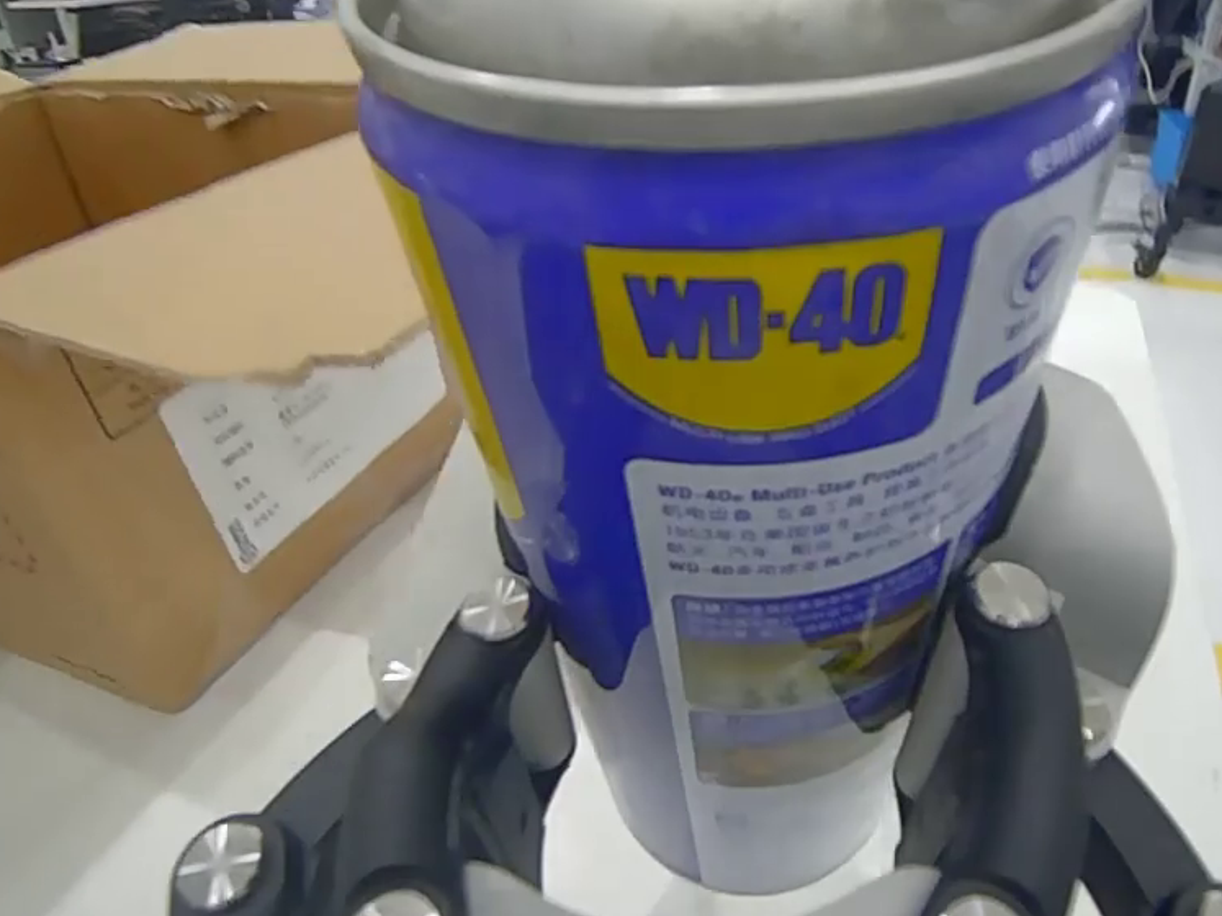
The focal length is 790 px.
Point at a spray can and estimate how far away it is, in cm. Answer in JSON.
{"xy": [753, 270], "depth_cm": 5.2}
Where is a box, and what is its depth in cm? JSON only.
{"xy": [31, 314], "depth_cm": 17.5}
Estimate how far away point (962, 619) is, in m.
0.08
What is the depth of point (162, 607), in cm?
25.4
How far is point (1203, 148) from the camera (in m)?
2.19
